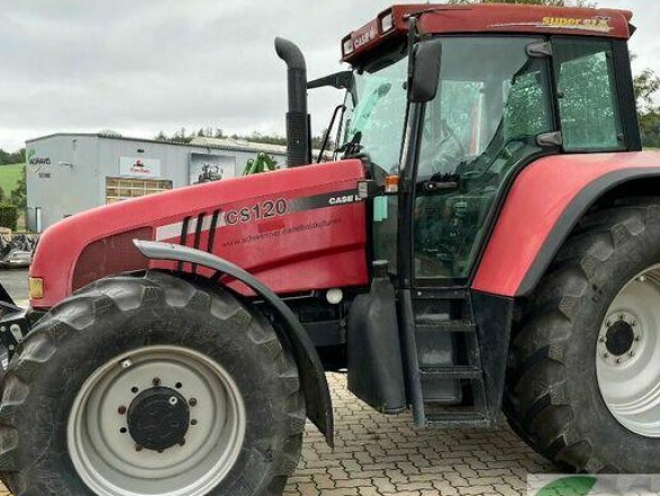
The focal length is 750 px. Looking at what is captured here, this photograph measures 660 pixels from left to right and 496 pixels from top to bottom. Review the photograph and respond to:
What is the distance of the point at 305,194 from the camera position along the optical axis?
12.3 ft

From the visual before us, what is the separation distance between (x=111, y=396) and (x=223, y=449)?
52 centimetres

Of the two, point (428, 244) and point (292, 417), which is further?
point (428, 244)

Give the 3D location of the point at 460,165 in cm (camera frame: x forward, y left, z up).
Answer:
(380, -66, 42)

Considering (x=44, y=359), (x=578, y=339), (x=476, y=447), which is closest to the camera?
(x=44, y=359)

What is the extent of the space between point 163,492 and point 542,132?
2.55 meters

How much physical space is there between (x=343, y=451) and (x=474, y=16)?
2.54 metres

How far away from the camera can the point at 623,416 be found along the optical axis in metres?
3.90

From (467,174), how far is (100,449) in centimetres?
217

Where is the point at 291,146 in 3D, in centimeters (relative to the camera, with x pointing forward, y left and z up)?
(442, 23, 59)

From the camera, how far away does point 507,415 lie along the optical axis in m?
3.91

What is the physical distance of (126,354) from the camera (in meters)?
2.97

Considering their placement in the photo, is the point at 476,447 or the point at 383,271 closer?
the point at 383,271

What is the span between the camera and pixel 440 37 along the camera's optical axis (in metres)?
3.74

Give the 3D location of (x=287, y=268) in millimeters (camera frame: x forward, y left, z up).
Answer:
(3759, 216, -103)

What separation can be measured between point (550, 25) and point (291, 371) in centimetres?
224

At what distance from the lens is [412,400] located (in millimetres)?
3548

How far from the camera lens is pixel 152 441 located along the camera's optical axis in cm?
305

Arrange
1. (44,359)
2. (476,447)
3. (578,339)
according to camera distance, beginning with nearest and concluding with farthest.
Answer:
(44,359)
(578,339)
(476,447)

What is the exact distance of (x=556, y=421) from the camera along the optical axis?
11.5ft

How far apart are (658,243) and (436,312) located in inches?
44.8

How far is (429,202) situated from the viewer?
3775 mm

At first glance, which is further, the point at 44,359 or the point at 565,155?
the point at 565,155
